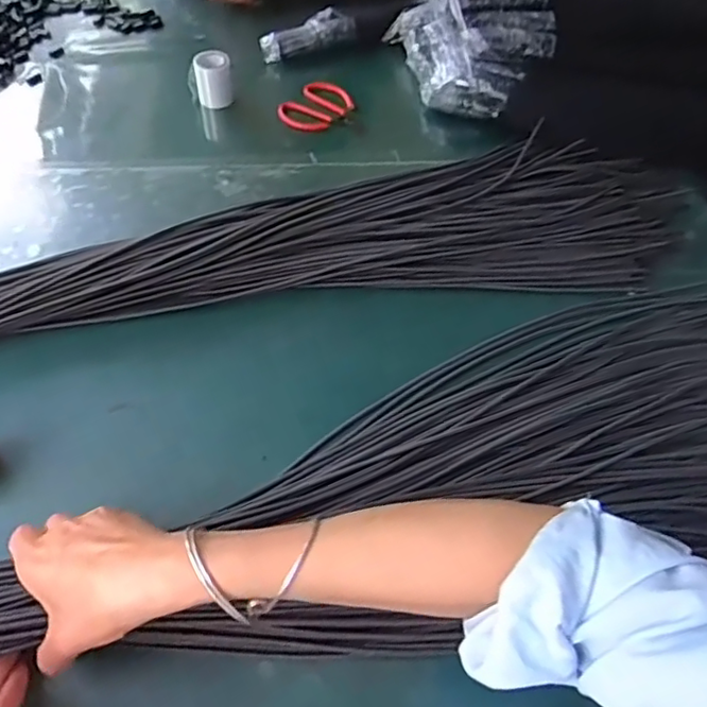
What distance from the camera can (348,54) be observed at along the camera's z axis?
0.864 meters

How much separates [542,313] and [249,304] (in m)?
0.292

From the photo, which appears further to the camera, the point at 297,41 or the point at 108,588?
the point at 297,41

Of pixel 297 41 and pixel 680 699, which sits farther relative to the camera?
pixel 297 41

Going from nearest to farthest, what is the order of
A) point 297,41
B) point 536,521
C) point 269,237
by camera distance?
point 536,521, point 269,237, point 297,41

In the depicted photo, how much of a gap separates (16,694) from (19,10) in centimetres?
88.5

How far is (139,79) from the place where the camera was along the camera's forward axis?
2.659 ft

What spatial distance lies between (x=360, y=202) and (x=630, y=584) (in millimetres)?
458

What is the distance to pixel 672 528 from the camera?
470 mm

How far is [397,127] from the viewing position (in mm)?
776

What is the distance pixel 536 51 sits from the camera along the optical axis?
2.395 ft

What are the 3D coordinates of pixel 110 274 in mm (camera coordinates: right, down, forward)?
(-219, -71, 559)

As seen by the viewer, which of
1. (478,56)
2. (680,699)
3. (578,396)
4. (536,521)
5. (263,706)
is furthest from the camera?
(478,56)

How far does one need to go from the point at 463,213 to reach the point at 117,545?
0.461m

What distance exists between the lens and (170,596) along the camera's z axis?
0.339 meters

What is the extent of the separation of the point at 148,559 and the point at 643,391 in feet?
1.407

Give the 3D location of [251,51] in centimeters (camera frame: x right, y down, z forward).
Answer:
(-14.3, -42.2, 86.5)

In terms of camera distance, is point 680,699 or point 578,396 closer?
point 680,699

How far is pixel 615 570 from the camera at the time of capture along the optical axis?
11.75 inches

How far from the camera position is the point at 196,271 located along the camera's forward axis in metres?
0.573

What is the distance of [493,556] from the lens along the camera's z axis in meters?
0.324

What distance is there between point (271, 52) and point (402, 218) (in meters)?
0.359

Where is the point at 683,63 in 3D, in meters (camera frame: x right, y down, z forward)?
(0.417, -0.368, 0.785)
